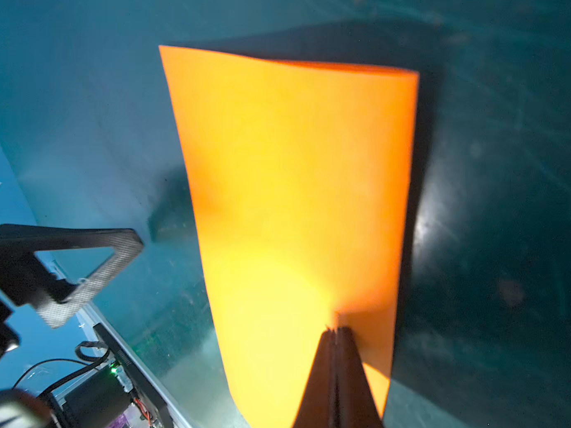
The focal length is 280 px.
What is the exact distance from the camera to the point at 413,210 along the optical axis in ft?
0.203

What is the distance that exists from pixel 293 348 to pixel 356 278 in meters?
0.055

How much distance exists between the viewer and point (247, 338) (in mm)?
148

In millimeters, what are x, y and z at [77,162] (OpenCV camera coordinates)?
(-156, -39, 239)

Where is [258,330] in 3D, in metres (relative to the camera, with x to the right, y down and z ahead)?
(-0.011, 0.049, 0.135)

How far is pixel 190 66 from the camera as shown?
94 mm

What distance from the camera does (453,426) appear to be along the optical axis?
0.080m

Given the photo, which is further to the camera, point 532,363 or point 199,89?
point 199,89

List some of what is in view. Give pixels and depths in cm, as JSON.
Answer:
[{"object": "paper", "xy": [295, 192], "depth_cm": 8.2}]

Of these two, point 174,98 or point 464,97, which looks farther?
point 174,98

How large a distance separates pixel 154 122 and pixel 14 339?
16.3 cm

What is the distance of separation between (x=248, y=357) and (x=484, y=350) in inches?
4.70

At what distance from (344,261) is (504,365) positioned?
4.4 centimetres

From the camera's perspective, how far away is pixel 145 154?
150 mm

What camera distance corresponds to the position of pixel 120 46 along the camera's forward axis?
0.406 feet

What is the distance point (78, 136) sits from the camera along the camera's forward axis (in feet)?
0.692

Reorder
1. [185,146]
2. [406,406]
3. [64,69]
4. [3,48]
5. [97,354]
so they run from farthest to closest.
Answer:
[97,354] > [3,48] > [64,69] > [185,146] > [406,406]

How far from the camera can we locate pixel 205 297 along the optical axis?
0.171 meters
